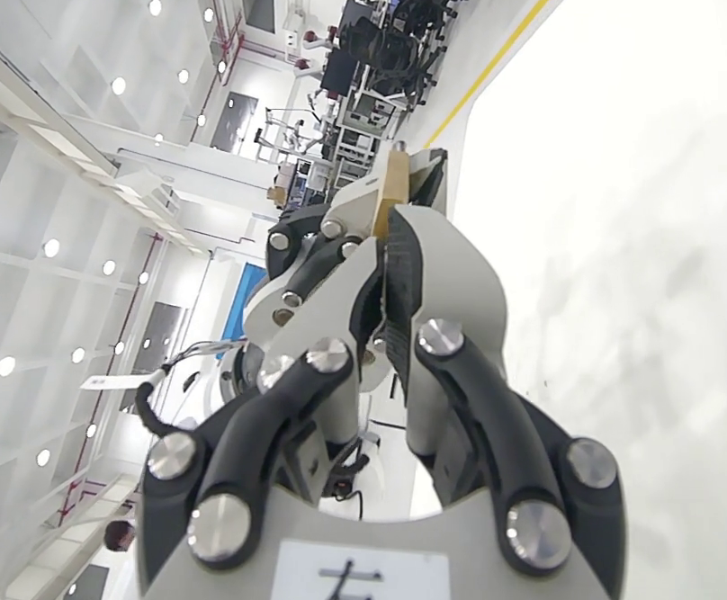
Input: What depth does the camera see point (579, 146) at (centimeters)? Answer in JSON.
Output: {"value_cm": 27.6}
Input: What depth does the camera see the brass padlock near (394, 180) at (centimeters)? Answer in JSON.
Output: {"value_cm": 14.5}
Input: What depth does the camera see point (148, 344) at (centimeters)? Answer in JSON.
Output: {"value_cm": 538.8}
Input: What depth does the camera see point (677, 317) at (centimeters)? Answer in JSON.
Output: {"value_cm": 19.3}
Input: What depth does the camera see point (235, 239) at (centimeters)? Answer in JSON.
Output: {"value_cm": 548.0}
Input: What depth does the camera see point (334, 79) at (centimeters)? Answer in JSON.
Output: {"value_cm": 380.9}
